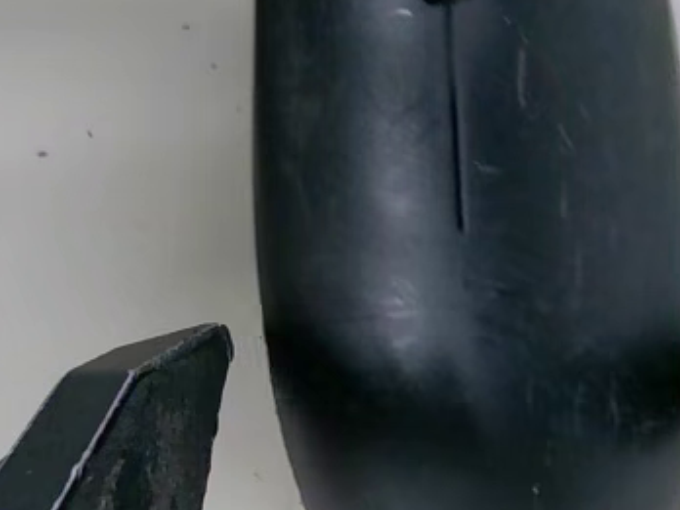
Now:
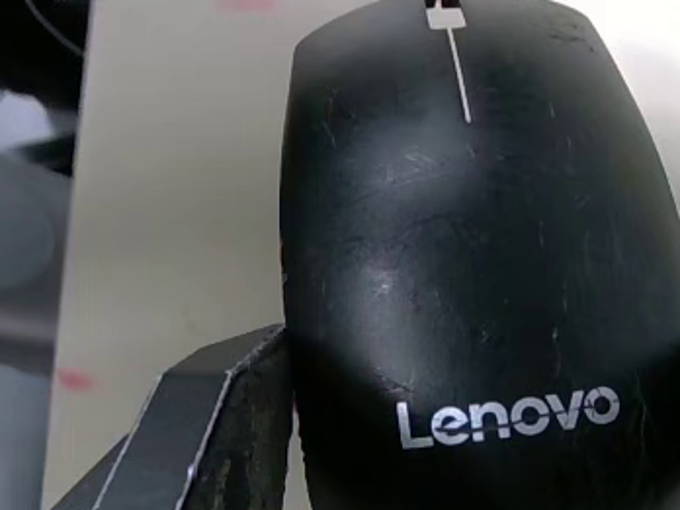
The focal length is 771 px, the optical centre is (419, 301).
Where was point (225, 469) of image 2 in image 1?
on the gripper
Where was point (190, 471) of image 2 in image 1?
on the gripper
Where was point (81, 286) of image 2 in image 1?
out of view
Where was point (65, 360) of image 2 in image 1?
out of view
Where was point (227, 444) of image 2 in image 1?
on the gripper
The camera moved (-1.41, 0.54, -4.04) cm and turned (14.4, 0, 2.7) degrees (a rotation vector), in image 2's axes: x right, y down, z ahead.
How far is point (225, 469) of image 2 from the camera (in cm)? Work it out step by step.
Match in image 1: it moves with the camera, so can't triangulate
Depth by eye: about 6.8 cm
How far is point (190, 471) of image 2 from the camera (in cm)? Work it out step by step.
Match in image 1: it moves with the camera, so can't triangulate
Depth by eye: about 6.1 cm
